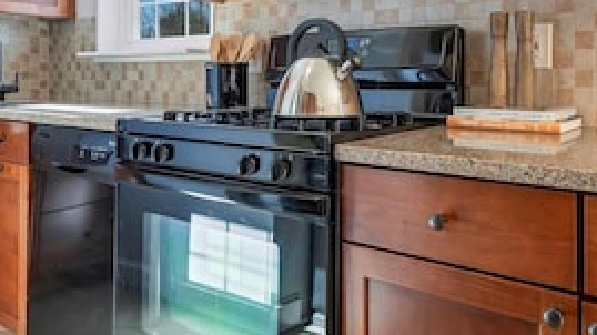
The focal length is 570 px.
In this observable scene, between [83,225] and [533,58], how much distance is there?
147 centimetres

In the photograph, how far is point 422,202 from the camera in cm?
106

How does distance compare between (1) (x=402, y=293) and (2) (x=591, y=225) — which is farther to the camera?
(1) (x=402, y=293)

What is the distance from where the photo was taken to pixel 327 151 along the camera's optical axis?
1.18 meters

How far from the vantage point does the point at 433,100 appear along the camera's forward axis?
1.66 metres

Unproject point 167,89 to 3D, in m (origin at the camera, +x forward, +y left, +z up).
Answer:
(2.71, 0.58, 0.37)

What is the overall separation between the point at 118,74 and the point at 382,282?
87.1 inches

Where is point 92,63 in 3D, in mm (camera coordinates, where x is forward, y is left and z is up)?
(3129, 1063, 565)

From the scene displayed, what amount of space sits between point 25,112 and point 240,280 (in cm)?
131

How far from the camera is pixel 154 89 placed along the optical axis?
9.09 ft

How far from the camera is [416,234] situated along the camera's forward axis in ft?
3.53

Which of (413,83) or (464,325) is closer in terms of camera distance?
(464,325)

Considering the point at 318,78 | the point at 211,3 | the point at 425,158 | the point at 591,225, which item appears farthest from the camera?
the point at 211,3

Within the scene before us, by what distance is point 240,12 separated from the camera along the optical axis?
2335 mm

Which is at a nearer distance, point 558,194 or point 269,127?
point 558,194

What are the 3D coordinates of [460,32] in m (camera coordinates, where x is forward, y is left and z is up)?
(1.61, -0.48, 0.40)

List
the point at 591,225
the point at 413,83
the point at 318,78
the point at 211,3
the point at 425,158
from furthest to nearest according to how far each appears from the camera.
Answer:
the point at 211,3
the point at 413,83
the point at 318,78
the point at 425,158
the point at 591,225

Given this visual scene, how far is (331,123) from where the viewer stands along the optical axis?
1.39 metres

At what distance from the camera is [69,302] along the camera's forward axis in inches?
80.3

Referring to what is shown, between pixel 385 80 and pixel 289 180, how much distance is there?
25.5 inches

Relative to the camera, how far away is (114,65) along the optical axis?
3.00m

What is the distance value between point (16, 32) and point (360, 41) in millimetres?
2341

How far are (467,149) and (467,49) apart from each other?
691mm
